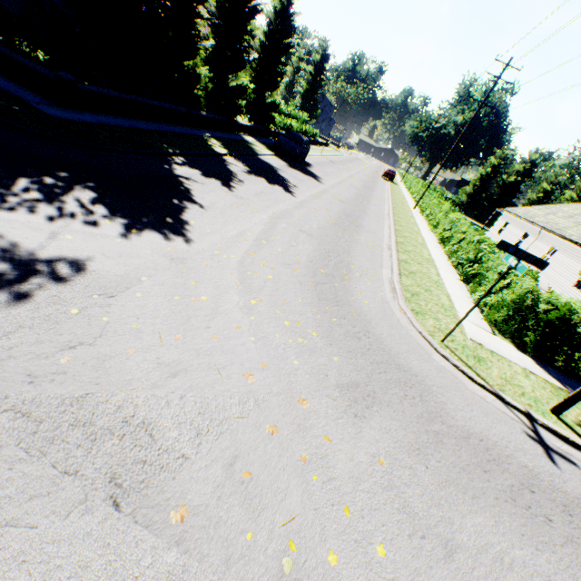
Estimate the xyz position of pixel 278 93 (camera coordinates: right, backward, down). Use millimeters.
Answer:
(-3230, -76562, -51799)

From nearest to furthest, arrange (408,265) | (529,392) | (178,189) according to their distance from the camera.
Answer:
(529,392)
(178,189)
(408,265)

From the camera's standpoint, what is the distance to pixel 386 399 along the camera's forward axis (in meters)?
4.50

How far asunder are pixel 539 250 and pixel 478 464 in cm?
2695

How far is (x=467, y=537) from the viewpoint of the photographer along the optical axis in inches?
126

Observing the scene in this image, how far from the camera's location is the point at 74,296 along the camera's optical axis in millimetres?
3721

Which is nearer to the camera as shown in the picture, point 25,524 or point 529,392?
point 25,524

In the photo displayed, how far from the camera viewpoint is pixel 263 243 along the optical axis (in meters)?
7.37

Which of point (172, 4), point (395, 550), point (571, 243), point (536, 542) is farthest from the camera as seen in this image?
point (571, 243)

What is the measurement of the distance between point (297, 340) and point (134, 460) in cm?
276

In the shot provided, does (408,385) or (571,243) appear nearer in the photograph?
(408,385)

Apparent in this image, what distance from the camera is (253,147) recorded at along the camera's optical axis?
60.8 ft

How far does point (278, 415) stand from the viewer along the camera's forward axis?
3.50 m

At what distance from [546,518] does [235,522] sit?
168 inches

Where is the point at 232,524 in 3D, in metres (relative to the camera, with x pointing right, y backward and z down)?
(-0.49, -2.47, 1.99)

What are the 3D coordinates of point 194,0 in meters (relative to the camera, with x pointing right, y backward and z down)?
(-4.39, -13.31, -13.29)

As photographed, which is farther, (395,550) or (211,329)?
(211,329)

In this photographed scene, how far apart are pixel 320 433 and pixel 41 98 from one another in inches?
508

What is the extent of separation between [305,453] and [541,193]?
66.6 m

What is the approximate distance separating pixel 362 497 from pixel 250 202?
8540 mm

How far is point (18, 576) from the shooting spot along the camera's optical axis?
1.82m

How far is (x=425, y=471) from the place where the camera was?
3.70 meters

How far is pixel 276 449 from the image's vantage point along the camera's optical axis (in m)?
3.15
